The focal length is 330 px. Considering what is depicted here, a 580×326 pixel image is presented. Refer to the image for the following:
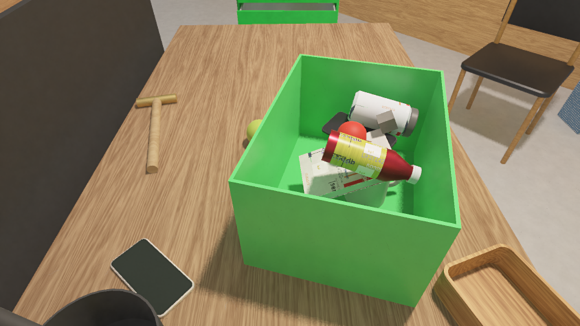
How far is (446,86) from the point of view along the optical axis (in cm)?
248.0

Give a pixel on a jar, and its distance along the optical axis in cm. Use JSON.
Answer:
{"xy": [379, 105], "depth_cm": 66.8}

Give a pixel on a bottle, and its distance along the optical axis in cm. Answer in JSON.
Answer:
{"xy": [368, 159], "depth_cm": 53.5}

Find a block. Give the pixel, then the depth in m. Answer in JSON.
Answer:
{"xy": [386, 121], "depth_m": 0.626}

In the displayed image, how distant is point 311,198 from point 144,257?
1.201 feet

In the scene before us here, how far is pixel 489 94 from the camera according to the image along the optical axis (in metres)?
2.39

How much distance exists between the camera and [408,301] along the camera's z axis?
1.773ft

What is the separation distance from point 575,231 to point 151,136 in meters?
1.85

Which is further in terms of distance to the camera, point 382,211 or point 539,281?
point 539,281

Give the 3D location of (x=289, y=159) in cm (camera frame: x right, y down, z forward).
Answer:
(-0.1, -0.9, 80.7)

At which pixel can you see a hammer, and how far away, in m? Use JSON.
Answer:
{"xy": [155, 126], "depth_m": 0.870}

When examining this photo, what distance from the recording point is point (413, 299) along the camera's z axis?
53.2 cm

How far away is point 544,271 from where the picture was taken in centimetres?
139.8

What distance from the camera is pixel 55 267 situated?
23.86 inches

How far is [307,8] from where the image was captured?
204.5 centimetres

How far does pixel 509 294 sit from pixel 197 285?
52.8 cm

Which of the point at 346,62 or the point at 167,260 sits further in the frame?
the point at 346,62

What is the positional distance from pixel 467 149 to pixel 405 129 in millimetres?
1526

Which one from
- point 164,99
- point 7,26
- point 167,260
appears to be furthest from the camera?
point 164,99

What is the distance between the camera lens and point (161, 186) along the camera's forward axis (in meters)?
0.75

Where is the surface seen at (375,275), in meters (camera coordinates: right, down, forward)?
(0.132, 0.174, 0.516)
